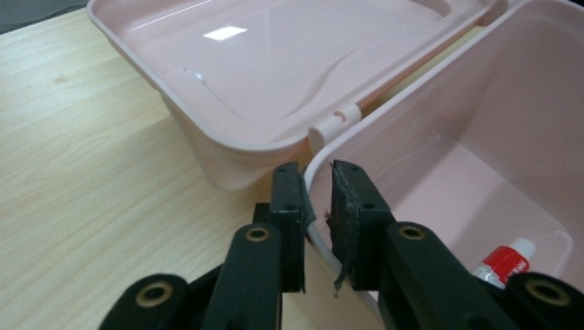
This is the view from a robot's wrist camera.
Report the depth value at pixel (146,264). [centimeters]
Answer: 19.5cm
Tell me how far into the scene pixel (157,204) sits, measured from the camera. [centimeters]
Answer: 21.5cm
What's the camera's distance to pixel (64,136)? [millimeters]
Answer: 232mm
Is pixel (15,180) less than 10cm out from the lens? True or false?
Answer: false
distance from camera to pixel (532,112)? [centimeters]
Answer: 21.9cm
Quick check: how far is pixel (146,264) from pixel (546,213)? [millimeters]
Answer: 311mm
